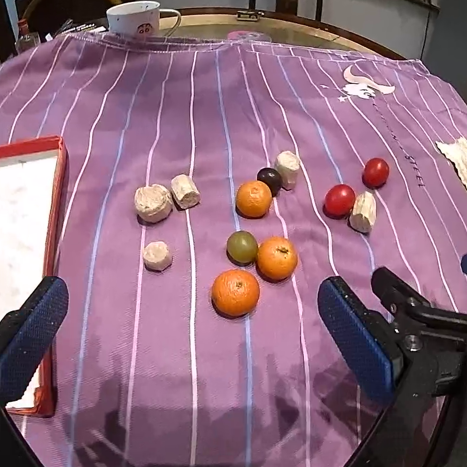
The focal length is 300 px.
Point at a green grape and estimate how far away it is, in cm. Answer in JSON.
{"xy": [242, 247], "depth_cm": 24.1}
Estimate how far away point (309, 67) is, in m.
0.503
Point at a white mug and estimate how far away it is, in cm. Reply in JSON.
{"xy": [133, 18], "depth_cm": 46.3}
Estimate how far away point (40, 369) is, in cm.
16.6
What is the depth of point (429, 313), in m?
0.100
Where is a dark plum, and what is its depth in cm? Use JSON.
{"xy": [269, 180], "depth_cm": 28.9}
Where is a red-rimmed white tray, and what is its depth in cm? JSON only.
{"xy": [55, 199], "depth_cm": 26.9}
